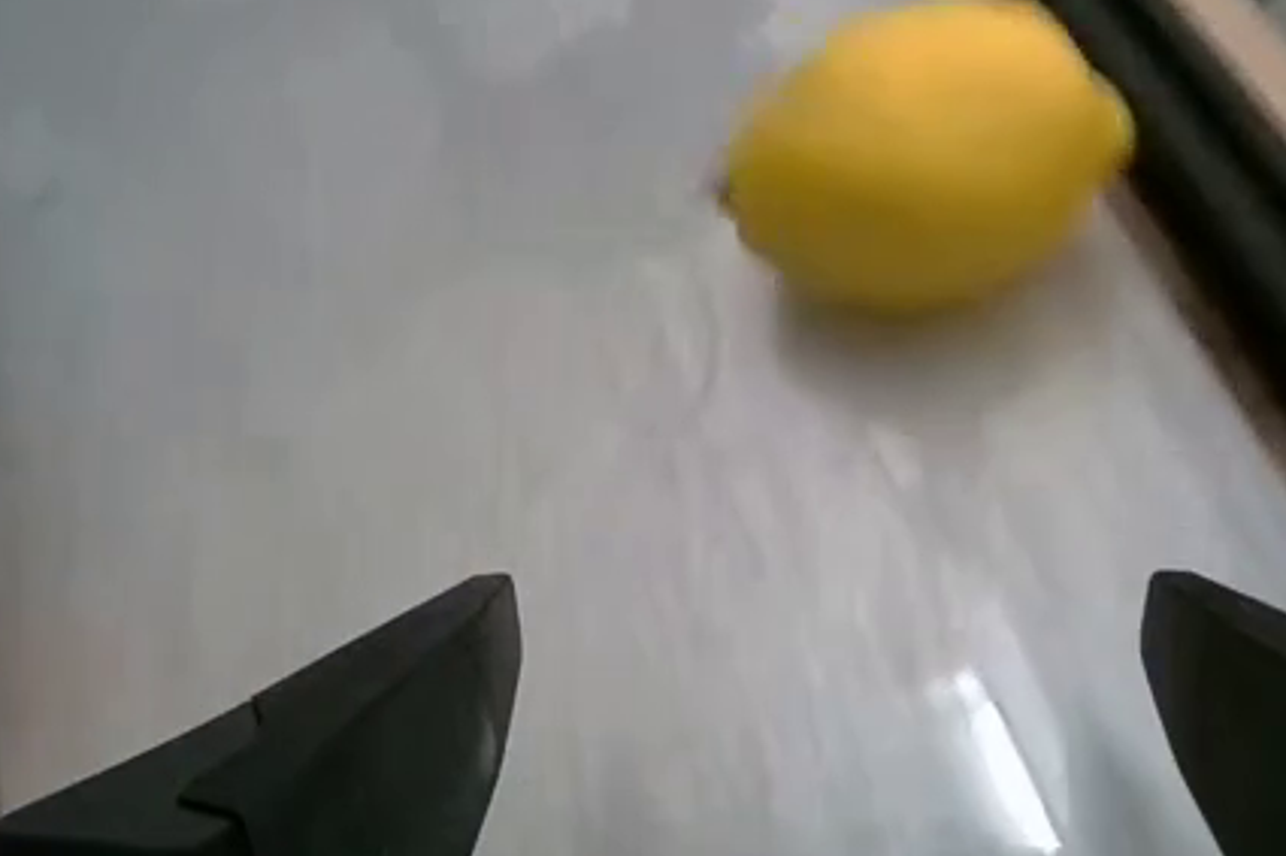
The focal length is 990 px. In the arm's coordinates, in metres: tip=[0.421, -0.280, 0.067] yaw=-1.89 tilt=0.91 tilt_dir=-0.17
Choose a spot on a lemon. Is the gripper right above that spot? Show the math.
Lemon: pixel (933, 143)
Spot straight below the gripper: (871, 753)
Gap right in the image ≈ 0.018 m
Gap up in the image ≈ 0.087 m
Image right, in the arm's axes = (cos(yaw), sin(yaw)) = (cos(-1.89), sin(-1.89)) = (-0.314, -0.949)
Image up, in the arm's axes = (-sin(yaw), cos(yaw)) = (0.949, -0.314)
Move = gap right × image right + gap up × image up = 0.018 × (-0.314, -0.949) + 0.087 × (0.949, -0.314) = (0.077, -0.044) m
Target = tip + move = (0.421, -0.280) + (0.077, -0.044) = (0.498, -0.324) m
Distance to move = √(0.077² + (-0.044)²) = 0.089 m
Lined up (within 0.02 m)? 0.089 ≥ 0.02, so no
